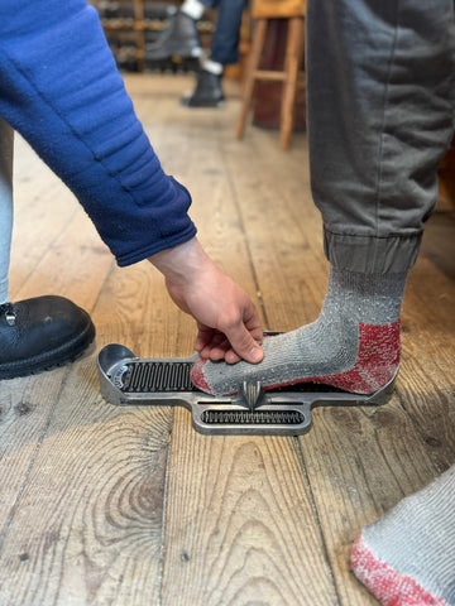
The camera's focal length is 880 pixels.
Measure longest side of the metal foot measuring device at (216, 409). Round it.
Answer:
0.3 m.
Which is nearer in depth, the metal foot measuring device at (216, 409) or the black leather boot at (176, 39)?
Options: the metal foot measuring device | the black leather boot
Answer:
the metal foot measuring device
